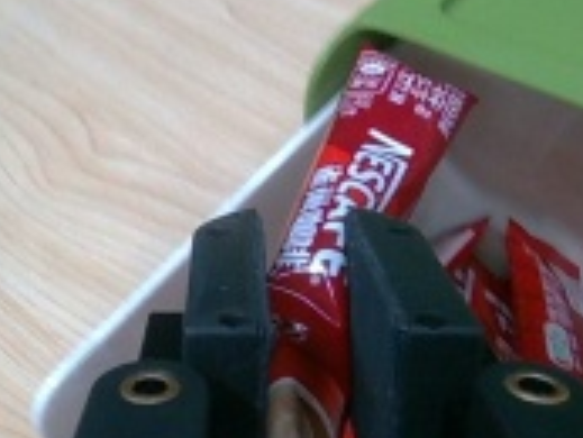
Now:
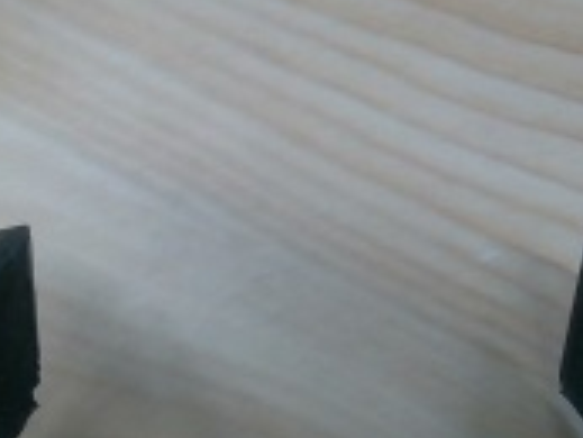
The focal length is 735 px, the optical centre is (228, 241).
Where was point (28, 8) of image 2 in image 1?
out of view
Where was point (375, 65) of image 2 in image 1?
out of view
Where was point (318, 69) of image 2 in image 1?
out of view
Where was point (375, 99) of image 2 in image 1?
out of view
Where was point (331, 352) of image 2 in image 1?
out of view
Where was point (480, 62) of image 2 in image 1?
out of view
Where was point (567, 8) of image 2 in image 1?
out of view
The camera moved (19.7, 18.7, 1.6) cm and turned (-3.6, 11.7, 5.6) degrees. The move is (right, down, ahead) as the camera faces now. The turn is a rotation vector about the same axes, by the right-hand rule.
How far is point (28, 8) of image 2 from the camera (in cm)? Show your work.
Match in image 1: out of view, so can't triangulate
Depth by eye ≈ 15.8 cm
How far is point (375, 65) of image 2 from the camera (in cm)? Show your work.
Match in image 1: out of view, so can't triangulate
Depth by eye ≈ 14.3 cm
